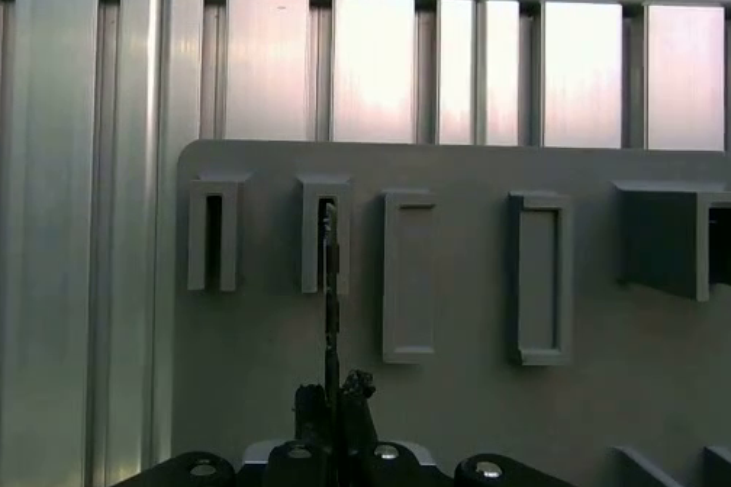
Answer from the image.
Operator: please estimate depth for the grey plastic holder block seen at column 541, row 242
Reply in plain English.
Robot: From where the picture was taken, the grey plastic holder block seen at column 541, row 242 is about 199 mm away.
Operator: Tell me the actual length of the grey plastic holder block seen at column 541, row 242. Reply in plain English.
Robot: Based on the photo, the length of the grey plastic holder block seen at column 541, row 242 is estimated at 58 mm.
